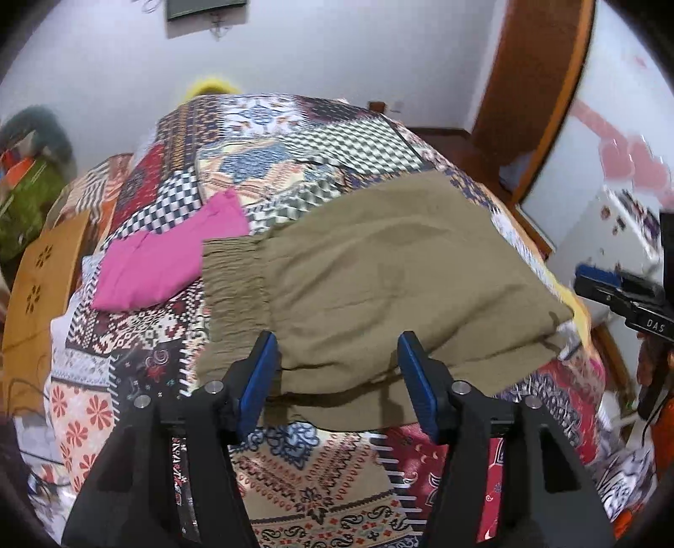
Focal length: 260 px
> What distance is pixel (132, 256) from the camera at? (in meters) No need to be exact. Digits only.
0.30
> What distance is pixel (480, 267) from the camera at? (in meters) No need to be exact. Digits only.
0.21
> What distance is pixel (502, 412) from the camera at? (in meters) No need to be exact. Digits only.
0.06
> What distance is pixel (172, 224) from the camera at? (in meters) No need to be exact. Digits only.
0.38
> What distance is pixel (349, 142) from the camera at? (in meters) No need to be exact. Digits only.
0.50
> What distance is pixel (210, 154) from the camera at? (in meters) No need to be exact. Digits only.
0.43
